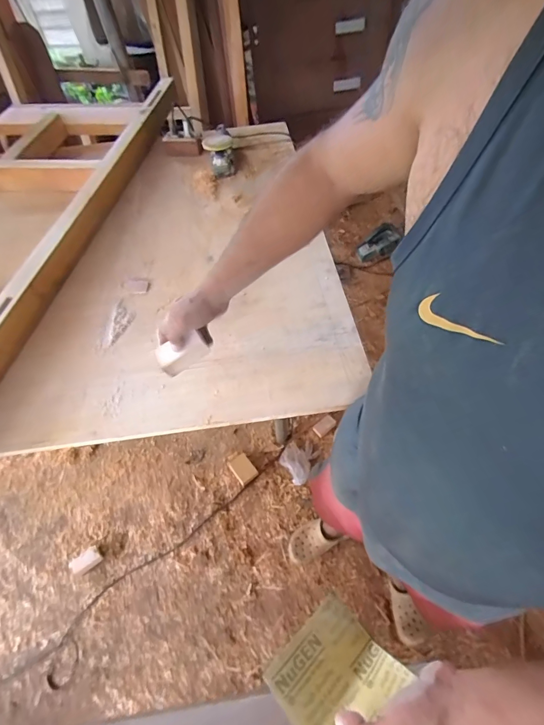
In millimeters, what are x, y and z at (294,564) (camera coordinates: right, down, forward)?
(81, 712, 1252)

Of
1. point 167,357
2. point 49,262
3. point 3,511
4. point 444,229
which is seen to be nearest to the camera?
point 444,229

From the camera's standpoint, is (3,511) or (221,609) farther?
(3,511)

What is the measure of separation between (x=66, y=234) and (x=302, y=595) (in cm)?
130.8

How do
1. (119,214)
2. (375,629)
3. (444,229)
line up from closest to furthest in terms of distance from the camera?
(444,229), (119,214), (375,629)

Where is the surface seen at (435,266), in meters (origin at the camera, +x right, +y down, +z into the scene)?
(0.103, -0.061, 0.225)

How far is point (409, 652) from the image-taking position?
109.1 centimetres

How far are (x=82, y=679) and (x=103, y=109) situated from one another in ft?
6.129

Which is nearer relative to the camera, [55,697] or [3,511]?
[55,697]

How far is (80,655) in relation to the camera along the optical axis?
112.8 cm

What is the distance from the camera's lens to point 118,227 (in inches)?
38.95

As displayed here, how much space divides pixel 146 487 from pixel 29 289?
0.922 meters

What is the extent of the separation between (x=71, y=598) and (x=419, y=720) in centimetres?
130.9

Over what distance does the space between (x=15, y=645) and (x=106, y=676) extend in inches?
12.96

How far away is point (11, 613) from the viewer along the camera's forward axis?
1.192m

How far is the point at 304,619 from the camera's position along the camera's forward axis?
3.760 feet

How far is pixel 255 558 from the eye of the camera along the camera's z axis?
1266 mm

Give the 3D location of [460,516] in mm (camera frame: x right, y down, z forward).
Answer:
(141, 116, 265)

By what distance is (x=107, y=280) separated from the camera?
2.843ft

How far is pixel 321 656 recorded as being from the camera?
0.389m

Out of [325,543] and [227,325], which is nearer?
[227,325]

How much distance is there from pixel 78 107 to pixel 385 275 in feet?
5.280

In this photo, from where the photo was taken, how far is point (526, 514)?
8.67 inches
